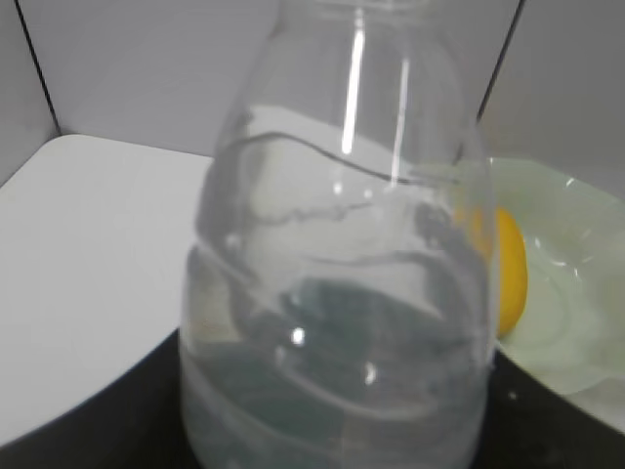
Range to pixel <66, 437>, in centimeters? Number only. 6.7
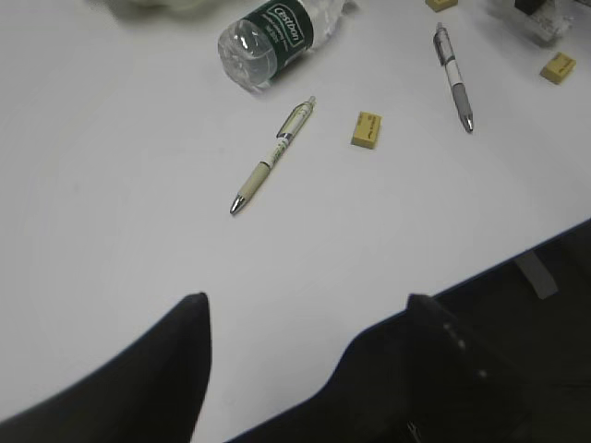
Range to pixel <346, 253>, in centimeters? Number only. 36.7
